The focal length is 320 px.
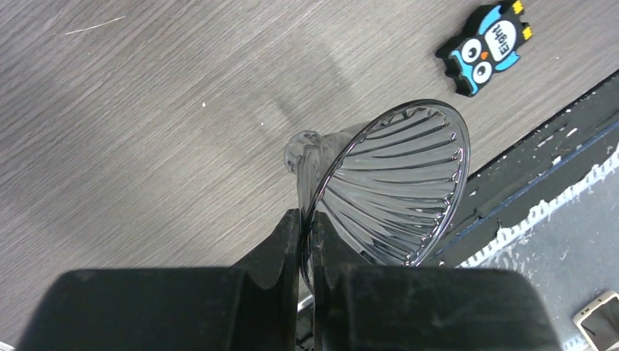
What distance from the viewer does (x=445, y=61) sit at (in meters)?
0.27

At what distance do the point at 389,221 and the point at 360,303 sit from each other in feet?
0.49

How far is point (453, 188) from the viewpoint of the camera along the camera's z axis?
0.17 metres

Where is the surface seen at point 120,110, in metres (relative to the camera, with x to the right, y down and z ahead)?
(-0.133, -0.047, 0.220)

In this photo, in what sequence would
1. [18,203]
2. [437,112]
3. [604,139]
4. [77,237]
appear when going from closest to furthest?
1. [437,112]
2. [18,203]
3. [77,237]
4. [604,139]

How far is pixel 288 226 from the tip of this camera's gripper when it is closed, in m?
0.03

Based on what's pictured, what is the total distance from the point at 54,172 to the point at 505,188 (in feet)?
1.40

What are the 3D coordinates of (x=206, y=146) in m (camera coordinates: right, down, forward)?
(-0.081, -0.024, 0.247)

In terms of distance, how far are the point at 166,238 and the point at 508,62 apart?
328 millimetres

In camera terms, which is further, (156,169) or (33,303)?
(33,303)

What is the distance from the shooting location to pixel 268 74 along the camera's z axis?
0.24 meters

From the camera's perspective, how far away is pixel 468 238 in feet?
1.21

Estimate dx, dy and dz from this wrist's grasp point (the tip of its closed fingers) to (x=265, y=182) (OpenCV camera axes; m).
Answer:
(-0.036, -0.014, 0.124)

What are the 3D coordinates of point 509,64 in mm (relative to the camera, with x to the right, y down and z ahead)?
(171, -96, 266)

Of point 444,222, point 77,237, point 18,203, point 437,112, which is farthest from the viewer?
point 77,237

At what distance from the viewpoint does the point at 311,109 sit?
25.6cm

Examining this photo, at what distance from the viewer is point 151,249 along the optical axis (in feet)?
0.89

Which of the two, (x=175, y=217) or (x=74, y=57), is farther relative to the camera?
(x=175, y=217)

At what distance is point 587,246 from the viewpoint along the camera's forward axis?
1.458ft

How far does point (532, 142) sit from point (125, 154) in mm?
390

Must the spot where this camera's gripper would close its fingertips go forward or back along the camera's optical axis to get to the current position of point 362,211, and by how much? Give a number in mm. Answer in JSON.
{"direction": "forward", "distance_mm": 21}

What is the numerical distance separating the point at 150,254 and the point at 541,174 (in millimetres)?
422

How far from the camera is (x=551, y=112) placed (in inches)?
12.81

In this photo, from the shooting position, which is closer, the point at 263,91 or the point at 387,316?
the point at 387,316

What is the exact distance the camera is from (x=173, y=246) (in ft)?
0.91

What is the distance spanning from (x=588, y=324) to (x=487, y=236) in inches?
13.61

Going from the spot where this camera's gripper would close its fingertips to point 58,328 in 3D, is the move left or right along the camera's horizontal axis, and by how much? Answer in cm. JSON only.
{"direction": "left", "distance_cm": 2.2}
